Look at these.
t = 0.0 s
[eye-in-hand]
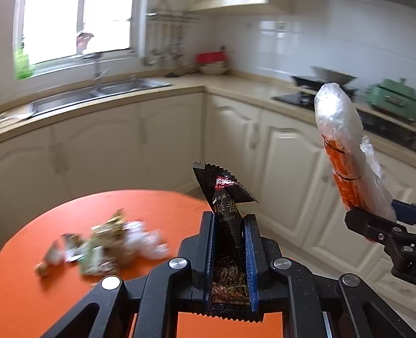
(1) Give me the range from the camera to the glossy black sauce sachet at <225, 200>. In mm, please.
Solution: That's 125 mm.
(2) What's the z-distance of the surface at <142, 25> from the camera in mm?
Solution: That's 1436 mm.
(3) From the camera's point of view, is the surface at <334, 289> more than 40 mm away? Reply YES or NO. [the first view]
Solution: YES.
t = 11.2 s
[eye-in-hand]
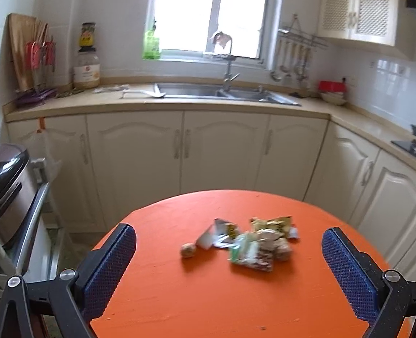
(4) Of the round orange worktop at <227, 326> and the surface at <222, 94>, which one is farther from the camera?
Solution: The surface at <222, 94> is further.
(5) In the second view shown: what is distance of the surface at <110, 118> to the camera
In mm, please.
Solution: Close to 1137 mm.
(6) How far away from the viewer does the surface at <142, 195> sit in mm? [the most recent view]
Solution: The depth is 1421 mm.
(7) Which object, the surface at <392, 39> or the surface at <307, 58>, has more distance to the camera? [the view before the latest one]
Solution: Looks like the surface at <307, 58>.
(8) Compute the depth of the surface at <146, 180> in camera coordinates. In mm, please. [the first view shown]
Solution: Depth: 1331 mm.
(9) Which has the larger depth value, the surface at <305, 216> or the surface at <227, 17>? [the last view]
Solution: The surface at <227, 17> is the farther one.
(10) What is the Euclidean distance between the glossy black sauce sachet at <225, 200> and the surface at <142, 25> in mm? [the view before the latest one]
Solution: Roughly 1777 mm in a straight line.
